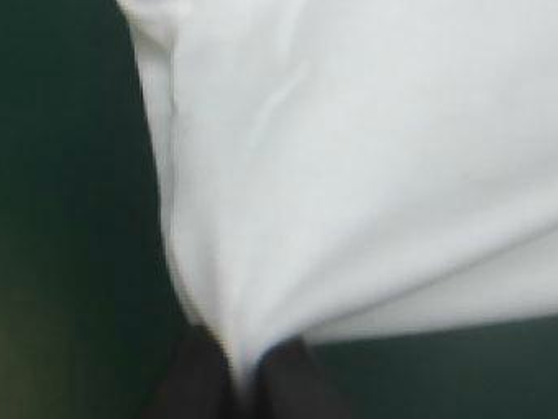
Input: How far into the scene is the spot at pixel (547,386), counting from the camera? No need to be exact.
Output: ~23 cm.
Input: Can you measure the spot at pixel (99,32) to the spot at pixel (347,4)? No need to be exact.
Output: ~7 cm.
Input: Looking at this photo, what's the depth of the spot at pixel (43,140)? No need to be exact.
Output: ~23 cm.
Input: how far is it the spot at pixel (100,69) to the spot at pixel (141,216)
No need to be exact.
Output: ~4 cm.
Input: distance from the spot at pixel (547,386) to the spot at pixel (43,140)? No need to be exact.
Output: ~16 cm.
